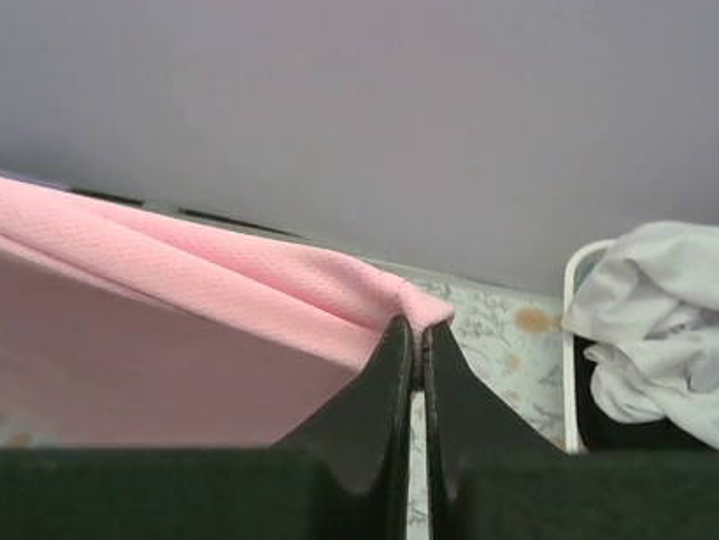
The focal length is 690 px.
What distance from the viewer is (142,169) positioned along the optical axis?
917 millimetres

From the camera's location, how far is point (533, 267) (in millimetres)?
805

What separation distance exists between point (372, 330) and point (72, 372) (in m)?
0.084

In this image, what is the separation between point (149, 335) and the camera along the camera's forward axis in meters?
0.174

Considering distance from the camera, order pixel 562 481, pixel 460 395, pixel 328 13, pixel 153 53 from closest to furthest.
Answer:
pixel 562 481 < pixel 460 395 < pixel 328 13 < pixel 153 53

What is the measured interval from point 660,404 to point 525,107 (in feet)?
1.028

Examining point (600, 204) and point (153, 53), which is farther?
point (153, 53)

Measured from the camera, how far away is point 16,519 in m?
0.034

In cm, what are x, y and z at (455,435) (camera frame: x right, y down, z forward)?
(1.2, 2.0, 8.3)

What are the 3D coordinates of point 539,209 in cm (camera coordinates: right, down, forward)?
(20.0, -6.7, 74.9)

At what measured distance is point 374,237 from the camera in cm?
85.9

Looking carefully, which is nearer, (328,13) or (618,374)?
(618,374)

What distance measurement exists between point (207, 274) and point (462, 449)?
0.101m

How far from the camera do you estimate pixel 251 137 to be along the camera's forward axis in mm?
822

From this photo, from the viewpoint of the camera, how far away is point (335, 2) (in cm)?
67.3

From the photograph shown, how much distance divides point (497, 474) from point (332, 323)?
0.439 feet

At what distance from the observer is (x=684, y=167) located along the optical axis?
2.163 ft

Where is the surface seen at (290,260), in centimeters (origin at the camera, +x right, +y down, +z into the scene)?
(-1.6, -0.2, 16.5)

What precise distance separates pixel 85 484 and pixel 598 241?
2.525ft

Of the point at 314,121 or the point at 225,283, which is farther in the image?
the point at 314,121

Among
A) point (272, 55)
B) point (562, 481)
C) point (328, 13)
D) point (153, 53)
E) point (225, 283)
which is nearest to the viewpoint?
point (562, 481)

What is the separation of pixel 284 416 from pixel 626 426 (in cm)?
45.2

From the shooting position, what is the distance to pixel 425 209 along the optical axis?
0.802m
